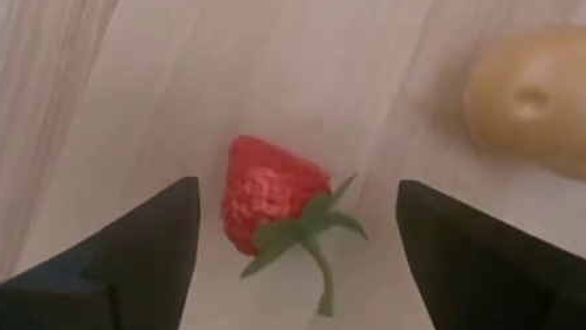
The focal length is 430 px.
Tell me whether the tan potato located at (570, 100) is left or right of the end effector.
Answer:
Right
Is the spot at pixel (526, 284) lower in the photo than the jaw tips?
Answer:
Yes
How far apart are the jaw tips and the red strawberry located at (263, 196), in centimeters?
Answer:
1.1 centimeters
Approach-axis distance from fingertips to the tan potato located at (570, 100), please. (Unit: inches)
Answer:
0.4 inches
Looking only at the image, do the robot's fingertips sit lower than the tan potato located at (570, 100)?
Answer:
Yes
